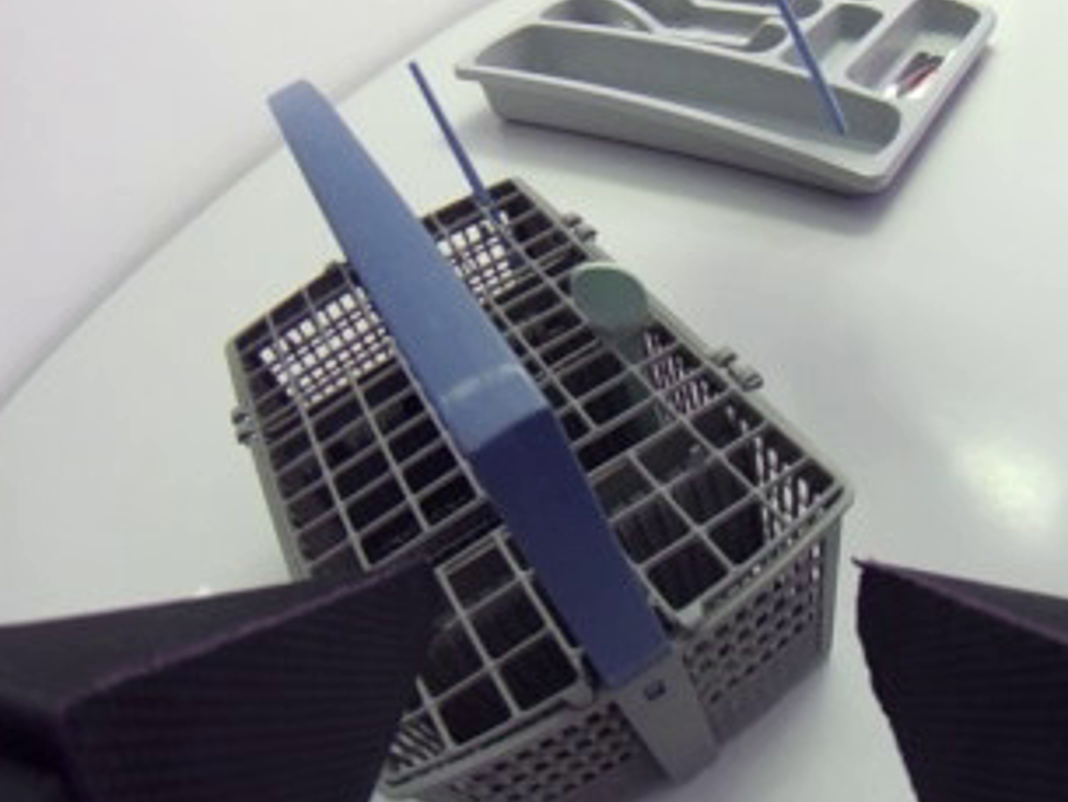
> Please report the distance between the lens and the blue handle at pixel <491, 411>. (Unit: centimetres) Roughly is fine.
13 centimetres
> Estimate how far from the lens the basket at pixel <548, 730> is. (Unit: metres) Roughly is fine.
0.19 metres
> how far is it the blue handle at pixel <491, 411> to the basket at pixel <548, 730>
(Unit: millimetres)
107 millimetres
